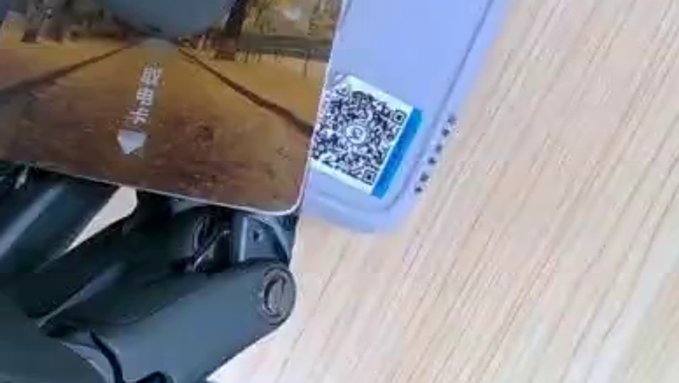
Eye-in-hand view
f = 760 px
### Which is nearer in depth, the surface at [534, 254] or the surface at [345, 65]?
the surface at [345, 65]

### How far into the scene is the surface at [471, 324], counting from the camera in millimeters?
235 mm

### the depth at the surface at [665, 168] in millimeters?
247 mm

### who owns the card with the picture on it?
i can't tell who owns it from the photo.

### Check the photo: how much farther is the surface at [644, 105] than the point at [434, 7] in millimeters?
66 mm

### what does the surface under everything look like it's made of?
it looks like light-coloured wood, or something with a wood-grain finish.

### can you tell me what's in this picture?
a dark gripper is next to a card with an autumn-looking tree scene, which overlaps a pale purple object with a qr code sticker, all over a light wood-grain surface.

